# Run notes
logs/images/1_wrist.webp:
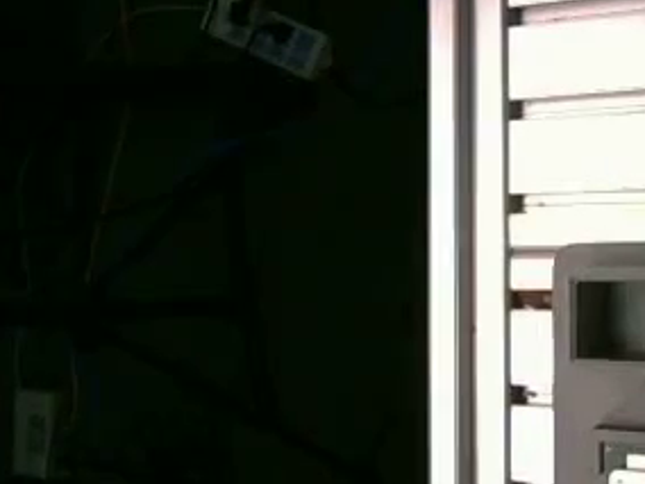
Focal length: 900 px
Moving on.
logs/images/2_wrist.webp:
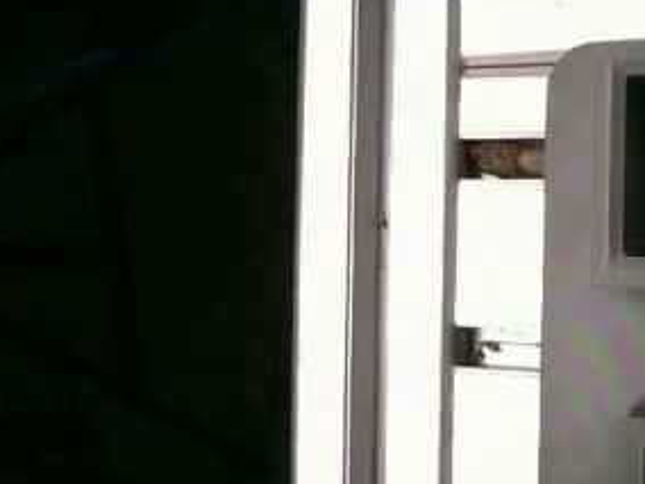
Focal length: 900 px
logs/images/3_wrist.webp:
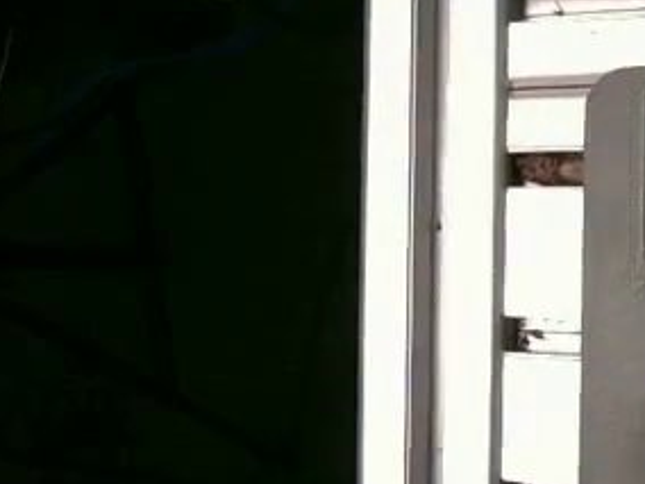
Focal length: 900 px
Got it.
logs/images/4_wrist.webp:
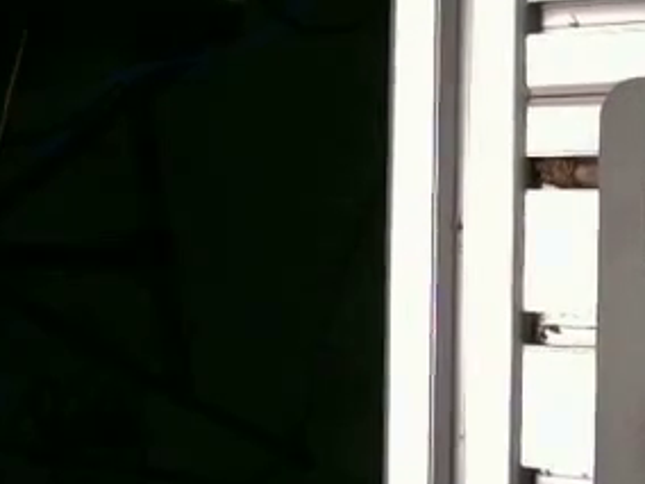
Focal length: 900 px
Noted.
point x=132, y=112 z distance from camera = 132 centimetres
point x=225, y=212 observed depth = 122 centimetres
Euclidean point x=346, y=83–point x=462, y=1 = 92 centimetres
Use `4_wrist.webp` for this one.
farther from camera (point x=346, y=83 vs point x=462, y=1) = point x=346, y=83
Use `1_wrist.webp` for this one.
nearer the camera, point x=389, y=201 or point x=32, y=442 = point x=389, y=201
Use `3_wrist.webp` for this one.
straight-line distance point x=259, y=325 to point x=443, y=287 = 96 centimetres
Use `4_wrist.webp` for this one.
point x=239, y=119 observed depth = 121 centimetres
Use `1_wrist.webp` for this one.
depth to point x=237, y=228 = 139 centimetres
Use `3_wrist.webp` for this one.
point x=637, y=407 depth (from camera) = 18 centimetres
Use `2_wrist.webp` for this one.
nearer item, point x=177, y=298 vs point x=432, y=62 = point x=432, y=62
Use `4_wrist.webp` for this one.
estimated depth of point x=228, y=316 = 121 centimetres
